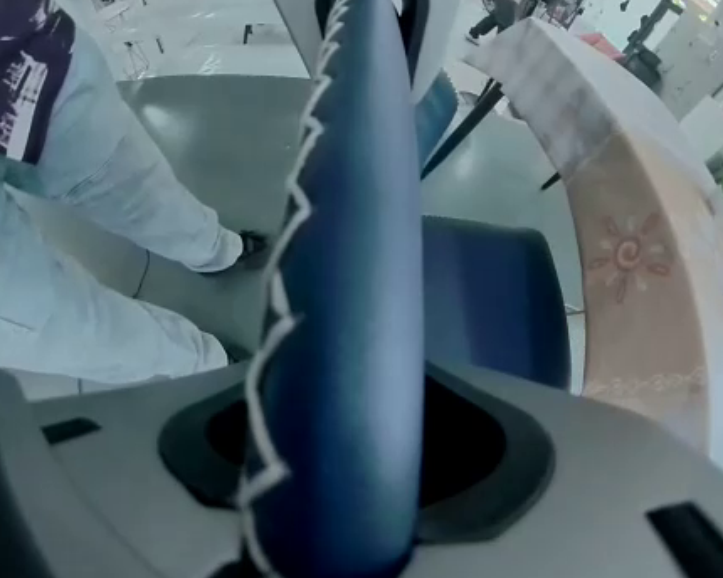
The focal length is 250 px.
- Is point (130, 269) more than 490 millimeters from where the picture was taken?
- yes
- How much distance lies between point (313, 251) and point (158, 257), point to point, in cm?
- 107.2 centimeters
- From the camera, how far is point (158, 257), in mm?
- Roughly 817 millimeters from the viewpoint.
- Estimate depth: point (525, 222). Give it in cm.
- Around 106.4 centimeters.
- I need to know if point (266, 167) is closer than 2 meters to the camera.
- yes
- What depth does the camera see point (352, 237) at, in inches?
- Somewhere near 2.8 inches.
